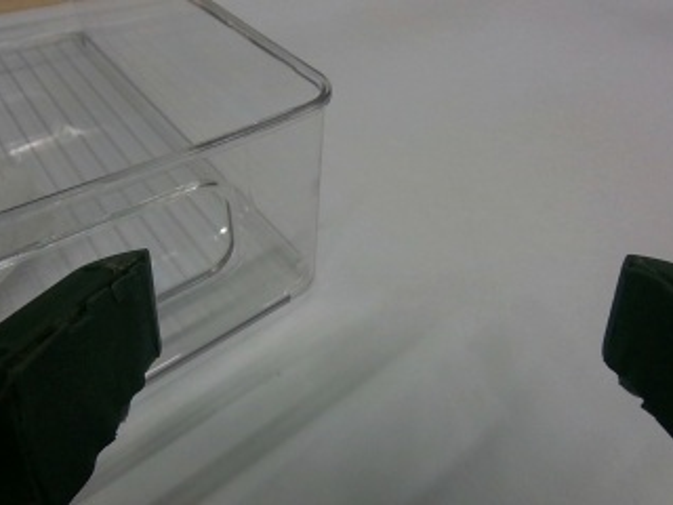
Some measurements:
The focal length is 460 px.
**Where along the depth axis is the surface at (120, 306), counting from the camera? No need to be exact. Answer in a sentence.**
The surface at (120, 306) appears at a camera distance of 76mm.

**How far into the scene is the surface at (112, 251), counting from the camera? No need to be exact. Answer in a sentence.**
In this image, the depth of the surface at (112, 251) is roughly 171mm.

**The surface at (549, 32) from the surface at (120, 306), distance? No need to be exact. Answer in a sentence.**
The vector from the surface at (549, 32) to the surface at (120, 306) has a length of 373mm.

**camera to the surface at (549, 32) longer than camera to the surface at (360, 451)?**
Yes

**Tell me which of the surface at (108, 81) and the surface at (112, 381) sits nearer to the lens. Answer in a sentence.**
Between the surface at (108, 81) and the surface at (112, 381), the one that comes first in depth is the surface at (112, 381).

